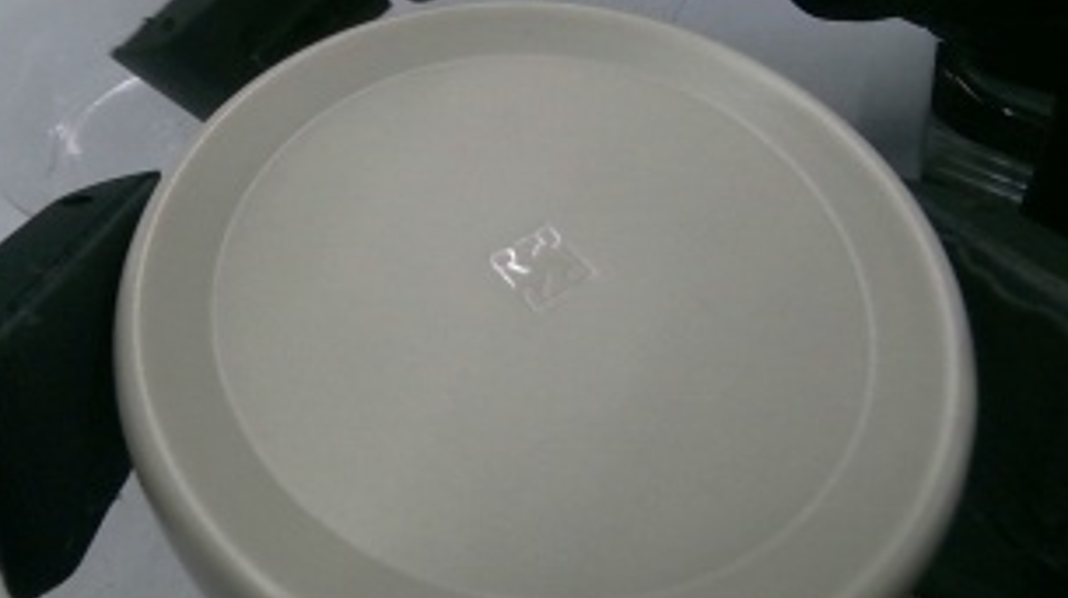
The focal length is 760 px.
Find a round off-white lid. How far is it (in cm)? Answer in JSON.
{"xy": [548, 382], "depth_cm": 7.2}
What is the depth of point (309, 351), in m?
0.073
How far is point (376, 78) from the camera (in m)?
0.089
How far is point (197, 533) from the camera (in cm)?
6.1
